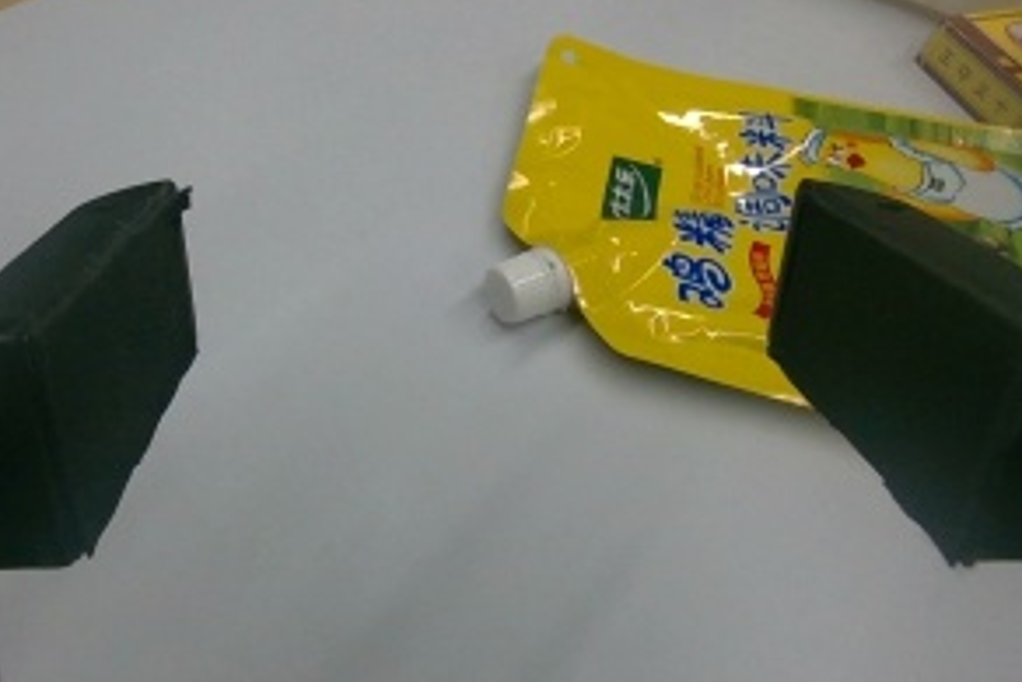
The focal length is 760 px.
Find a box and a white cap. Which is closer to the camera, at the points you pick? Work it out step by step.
Box: at (1020, 61), depth ≈ 31.3 cm
White cap: at (530, 285), depth ≈ 23.3 cm
Depths: 23.3 < 31.3
Closer to the camera: white cap
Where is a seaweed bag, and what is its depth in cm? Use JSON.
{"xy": [666, 155], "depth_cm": 28.8}
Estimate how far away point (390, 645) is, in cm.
18.3
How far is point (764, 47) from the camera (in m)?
0.353
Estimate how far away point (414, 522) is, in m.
0.203
